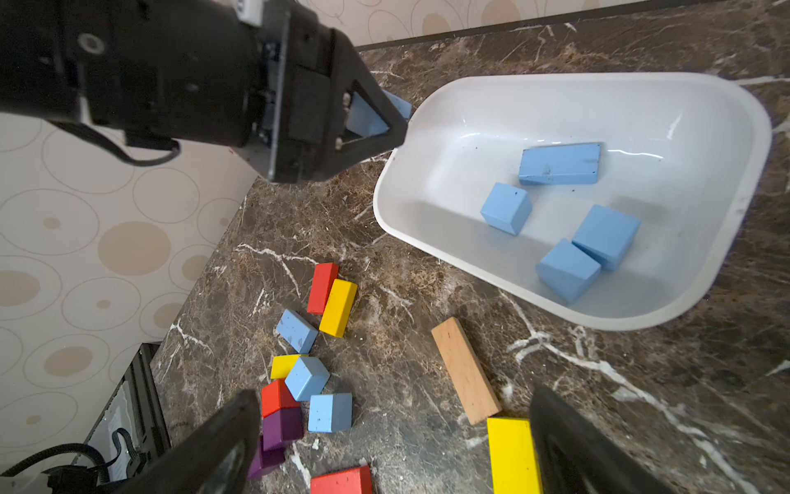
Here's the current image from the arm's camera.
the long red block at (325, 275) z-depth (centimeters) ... 35.2
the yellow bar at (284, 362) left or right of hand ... left
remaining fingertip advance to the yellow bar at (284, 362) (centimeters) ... 17.9
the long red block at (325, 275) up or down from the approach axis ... down
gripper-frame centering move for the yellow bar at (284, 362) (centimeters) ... left by 13.6 and down by 18.3
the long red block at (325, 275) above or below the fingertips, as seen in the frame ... above
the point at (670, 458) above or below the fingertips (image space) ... below
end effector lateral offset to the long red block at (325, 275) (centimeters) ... left by 8.9
